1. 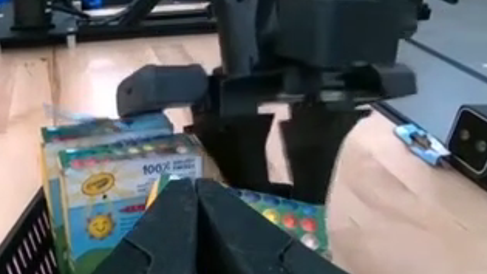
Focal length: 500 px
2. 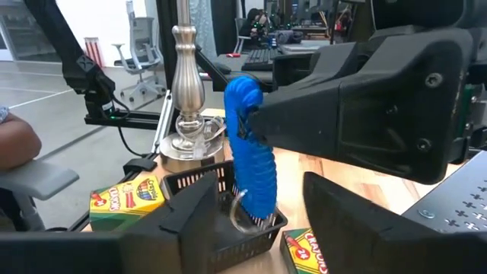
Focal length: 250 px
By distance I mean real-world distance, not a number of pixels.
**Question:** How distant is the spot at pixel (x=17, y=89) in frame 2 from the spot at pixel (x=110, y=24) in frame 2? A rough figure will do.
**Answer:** 158 cm

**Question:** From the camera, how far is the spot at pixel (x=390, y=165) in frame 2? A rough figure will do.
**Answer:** 10 cm

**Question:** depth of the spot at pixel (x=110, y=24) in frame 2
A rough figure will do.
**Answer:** 328 cm

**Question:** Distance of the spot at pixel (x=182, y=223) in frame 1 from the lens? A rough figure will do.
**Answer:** 8 cm

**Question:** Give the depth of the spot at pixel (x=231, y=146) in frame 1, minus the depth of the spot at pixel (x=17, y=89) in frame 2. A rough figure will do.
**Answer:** -309 cm

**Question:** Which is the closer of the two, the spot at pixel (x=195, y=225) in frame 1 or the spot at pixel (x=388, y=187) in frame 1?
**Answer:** the spot at pixel (x=195, y=225) in frame 1

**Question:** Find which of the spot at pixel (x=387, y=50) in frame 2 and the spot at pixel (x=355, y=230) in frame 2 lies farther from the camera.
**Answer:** the spot at pixel (x=387, y=50) in frame 2

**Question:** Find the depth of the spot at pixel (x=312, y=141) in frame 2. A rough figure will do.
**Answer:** 9 cm

